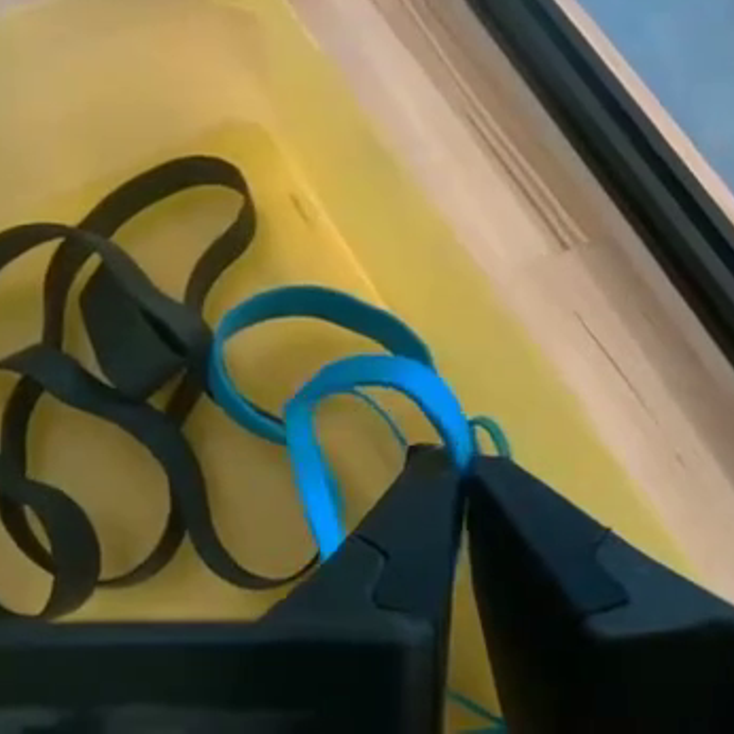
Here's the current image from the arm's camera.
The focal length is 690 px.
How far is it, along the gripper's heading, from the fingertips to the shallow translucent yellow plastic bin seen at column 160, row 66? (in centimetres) 19.7 centimetres more.
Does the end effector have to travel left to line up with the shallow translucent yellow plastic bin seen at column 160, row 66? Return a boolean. true
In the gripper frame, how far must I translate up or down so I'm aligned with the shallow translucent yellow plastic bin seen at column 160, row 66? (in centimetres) You'd move 6.8 centimetres up.
